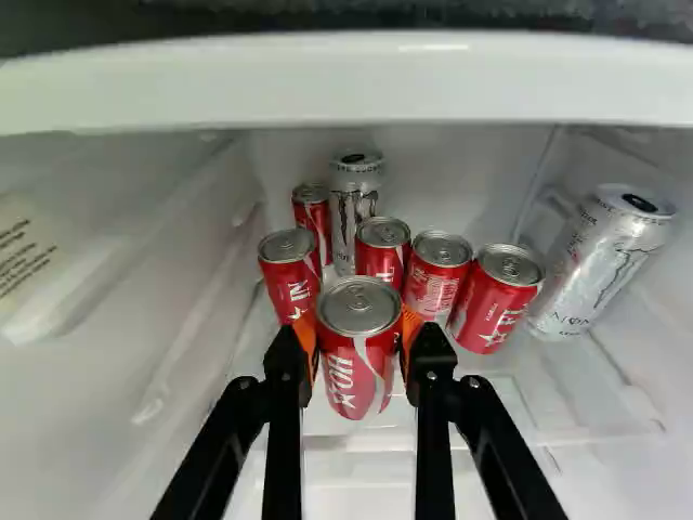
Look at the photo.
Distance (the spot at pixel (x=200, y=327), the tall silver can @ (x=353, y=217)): 17.8 cm.
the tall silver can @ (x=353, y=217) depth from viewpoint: 28.3 cm.
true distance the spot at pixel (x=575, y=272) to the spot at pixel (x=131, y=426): 33.9 cm.
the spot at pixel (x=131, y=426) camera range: 14.4 cm.
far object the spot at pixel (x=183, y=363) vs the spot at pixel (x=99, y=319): The spot at pixel (x=183, y=363).
